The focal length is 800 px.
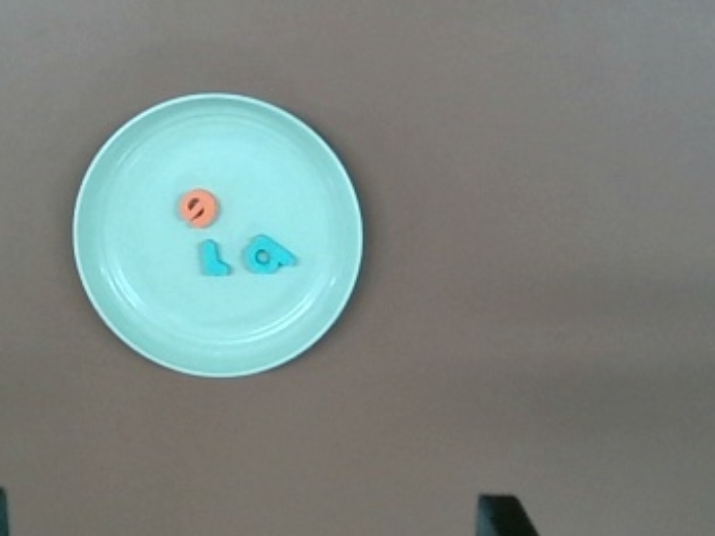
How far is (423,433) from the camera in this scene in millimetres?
604

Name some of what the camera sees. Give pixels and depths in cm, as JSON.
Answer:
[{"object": "green plate", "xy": [134, 291], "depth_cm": 56.2}]

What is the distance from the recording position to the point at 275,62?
21.26 inches

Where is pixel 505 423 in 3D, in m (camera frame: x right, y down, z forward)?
(0.108, 0.114, 0.605)

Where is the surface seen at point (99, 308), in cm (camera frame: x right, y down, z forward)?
(-17.9, 2.8, 54.5)

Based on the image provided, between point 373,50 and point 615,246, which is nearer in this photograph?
point 373,50

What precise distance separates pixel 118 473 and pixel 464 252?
308 millimetres

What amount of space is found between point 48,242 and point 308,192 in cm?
19.1

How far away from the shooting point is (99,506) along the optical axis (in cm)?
60.7

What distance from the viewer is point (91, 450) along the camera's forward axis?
0.597 metres

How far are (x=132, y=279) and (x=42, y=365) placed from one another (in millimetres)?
100

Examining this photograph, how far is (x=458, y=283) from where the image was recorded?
58.0cm

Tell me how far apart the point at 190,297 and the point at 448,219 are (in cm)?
19.2

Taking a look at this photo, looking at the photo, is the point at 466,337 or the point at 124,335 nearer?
the point at 124,335

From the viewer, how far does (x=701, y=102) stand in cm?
56.0

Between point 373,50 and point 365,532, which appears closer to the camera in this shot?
point 373,50

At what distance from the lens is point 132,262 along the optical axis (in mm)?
558

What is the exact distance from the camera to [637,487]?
2.037 feet
